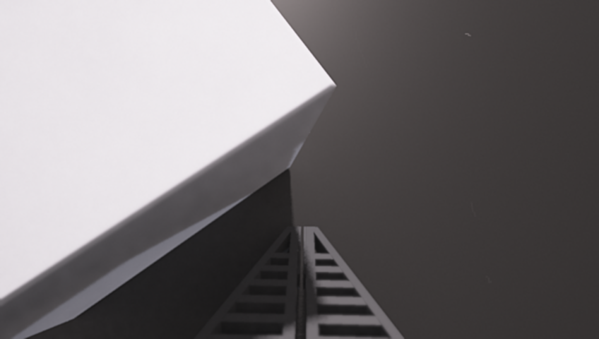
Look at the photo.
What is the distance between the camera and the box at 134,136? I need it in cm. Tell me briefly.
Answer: The box at 134,136 sits 6.4cm from the camera.
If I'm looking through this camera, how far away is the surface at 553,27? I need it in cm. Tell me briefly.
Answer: In this image, the depth of the surface at 553,27 is roughly 18.6cm.
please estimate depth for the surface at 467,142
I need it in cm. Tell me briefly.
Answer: The surface at 467,142 appears at a camera distance of 16.2cm.
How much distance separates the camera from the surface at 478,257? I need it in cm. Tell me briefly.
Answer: The camera is separated from the surface at 478,257 by 15.1cm.
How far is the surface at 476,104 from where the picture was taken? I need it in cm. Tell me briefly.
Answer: From the lens, the surface at 476,104 is about 16.8cm away.
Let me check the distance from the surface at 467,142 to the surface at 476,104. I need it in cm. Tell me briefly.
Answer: The segment joining the surface at 467,142 and the surface at 476,104 has a length of 2.0cm.
